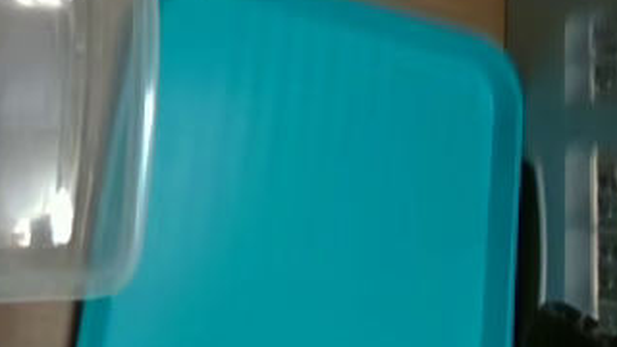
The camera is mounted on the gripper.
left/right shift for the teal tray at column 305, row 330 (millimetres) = right 50
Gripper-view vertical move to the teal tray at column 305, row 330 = down
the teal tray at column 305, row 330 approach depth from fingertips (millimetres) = 226
